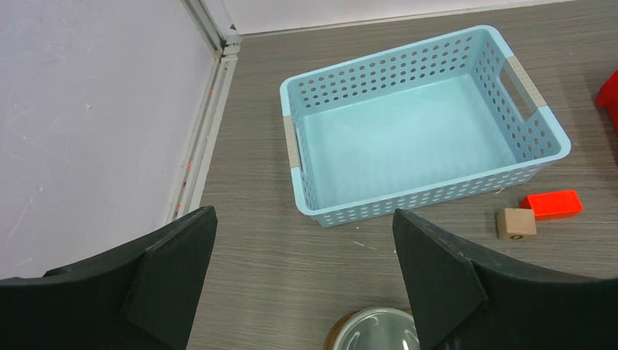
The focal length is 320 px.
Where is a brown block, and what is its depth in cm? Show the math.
Pixel: (516, 219)
Edge pixels: (516, 208), (516, 240)
Apparent size = 240 - 208 = 32 px
True size: about 3.5 cm
Depth = focal length * true size / apparent size = 320 * 3.5 / 32 = 35.0 cm
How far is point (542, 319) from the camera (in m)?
0.06
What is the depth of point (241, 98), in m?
0.57
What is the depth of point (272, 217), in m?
0.45
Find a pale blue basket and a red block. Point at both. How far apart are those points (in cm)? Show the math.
Pale blue basket: pixel (410, 136), depth: about 45.5 cm
Red block: pixel (554, 205), depth: about 35.3 cm
Offset in the image plane: about 16.0 cm
Depth offset = 45.5 - 35.3 = 10.2 cm
Distance = sqrt(offset in the image plane^2 + depth offset^2) = sqrt(16.0^2 + 10.2^2) = 19.0 cm
